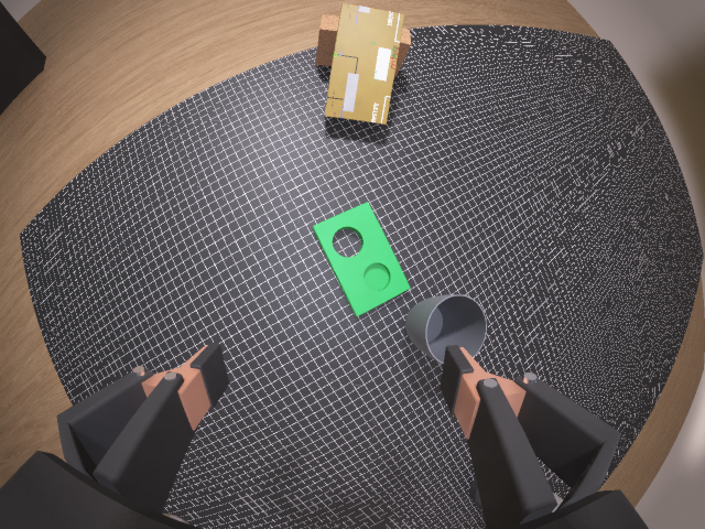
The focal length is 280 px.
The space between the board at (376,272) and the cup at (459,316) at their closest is 0.7 inches.
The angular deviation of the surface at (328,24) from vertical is 88°.
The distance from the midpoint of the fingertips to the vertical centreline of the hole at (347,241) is 3.5 inches.
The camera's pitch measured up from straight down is 11°.
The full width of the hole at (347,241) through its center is 1.3 inches.
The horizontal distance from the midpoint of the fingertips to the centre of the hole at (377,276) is 3.2 inches.
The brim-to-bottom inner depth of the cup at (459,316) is 2.8 inches.
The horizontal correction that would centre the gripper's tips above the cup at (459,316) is 4.8 inches.
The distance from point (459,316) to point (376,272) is 4.0 inches.
